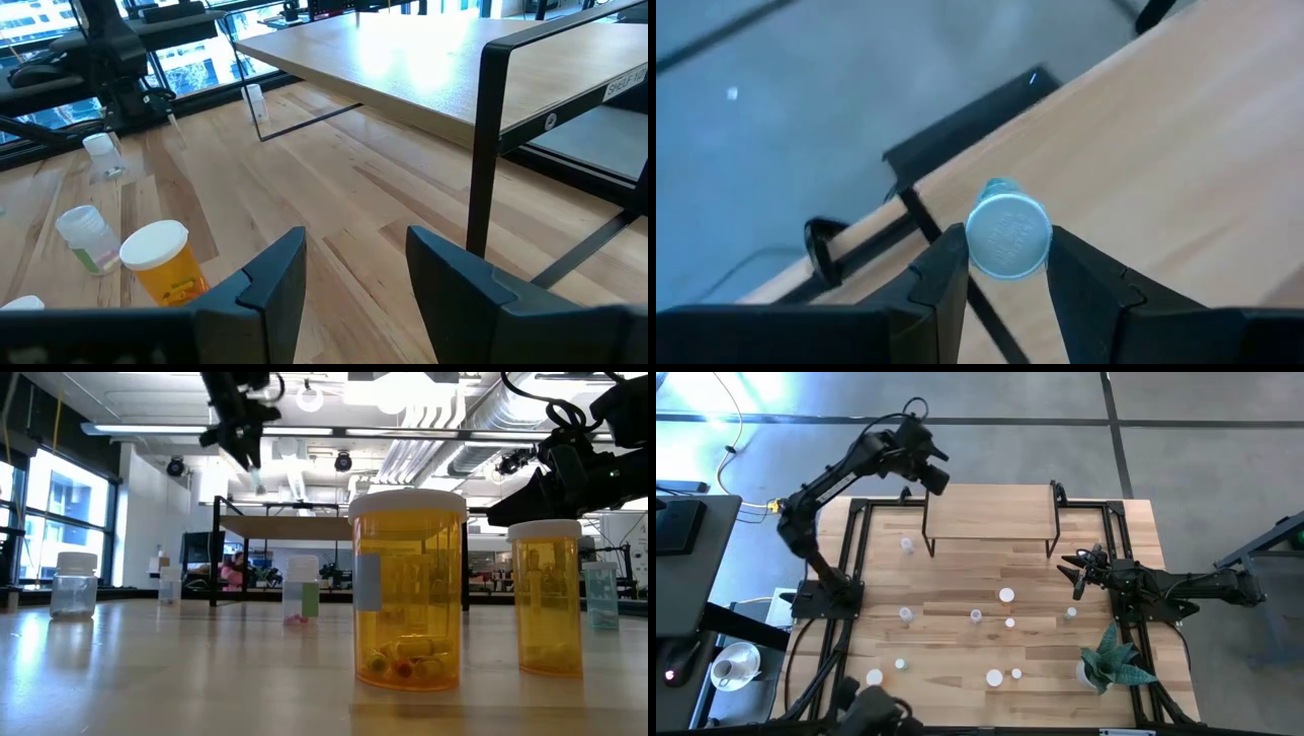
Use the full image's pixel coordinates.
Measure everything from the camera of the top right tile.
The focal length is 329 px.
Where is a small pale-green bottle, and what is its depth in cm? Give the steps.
Location: (1007, 235)
Endpoints: (989, 275), (1026, 194)
Size in the image = sqrt((1026 - 989)^2 + (275 - 194)^2) = 89 px
Real size: about 2.7 cm
Distance from the camera = focal length * real size / size in the image = 329 * 2.7 / 89 = 10.0 cm
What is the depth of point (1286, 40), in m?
0.264
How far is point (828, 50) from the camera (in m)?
1.329
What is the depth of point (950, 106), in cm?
128.3
